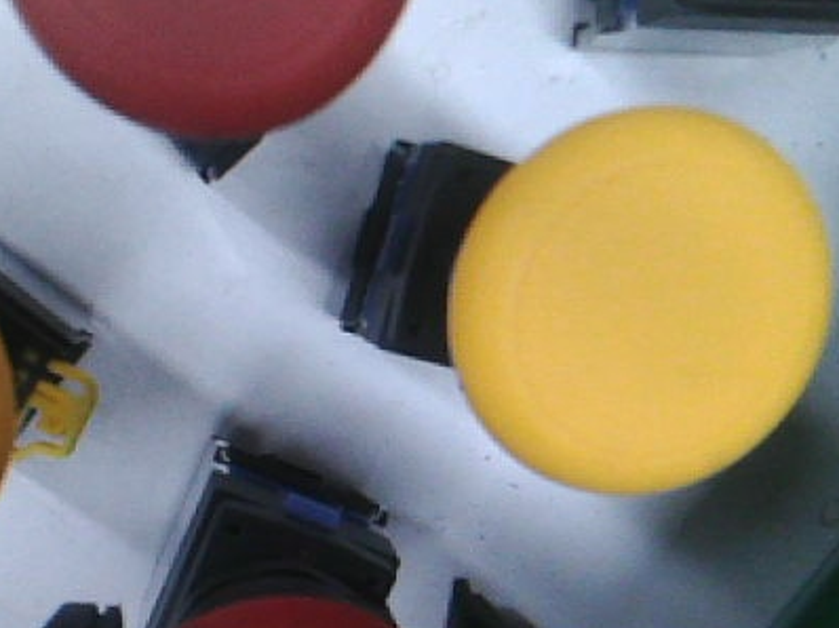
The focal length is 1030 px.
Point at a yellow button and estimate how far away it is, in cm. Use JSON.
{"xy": [641, 306], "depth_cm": 10.1}
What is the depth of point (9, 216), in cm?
16.6
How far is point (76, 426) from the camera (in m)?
0.139
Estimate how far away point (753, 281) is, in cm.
10.2
